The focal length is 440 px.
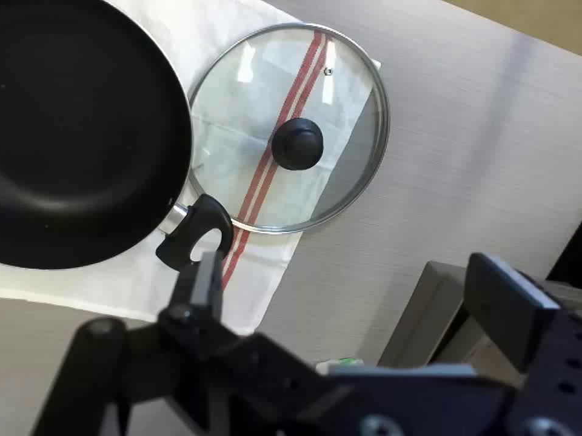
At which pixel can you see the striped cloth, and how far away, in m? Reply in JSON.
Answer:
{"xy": [257, 279], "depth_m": 0.583}

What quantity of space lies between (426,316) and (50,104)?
0.532 meters

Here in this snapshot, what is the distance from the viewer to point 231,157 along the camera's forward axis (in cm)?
51.0

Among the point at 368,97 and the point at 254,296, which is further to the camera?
the point at 254,296

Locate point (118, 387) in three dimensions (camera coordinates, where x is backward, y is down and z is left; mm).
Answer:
(-90, 35, 36)

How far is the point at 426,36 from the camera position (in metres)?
0.517

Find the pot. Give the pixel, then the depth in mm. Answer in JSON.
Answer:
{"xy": [31, 128], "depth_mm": 433}

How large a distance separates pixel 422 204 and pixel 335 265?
141mm

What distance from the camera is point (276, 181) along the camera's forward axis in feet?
1.763

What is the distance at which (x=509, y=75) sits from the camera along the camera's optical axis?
56.9cm

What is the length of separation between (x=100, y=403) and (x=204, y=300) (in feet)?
0.143

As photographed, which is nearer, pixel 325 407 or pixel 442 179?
pixel 325 407

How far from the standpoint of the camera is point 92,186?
1.544 feet

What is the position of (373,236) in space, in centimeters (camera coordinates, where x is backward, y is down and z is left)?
(-61.0, 2.5, -11.1)

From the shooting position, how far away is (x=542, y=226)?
0.688 metres

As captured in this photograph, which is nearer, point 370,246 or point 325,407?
point 325,407

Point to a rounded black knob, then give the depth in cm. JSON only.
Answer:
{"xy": [299, 144], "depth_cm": 47.3}

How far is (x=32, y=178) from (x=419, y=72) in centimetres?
44.8

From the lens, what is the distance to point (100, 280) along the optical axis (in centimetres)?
50.7

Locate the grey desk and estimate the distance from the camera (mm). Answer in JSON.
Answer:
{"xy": [445, 181], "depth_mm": 607}

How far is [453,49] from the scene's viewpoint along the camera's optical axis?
20.96 inches
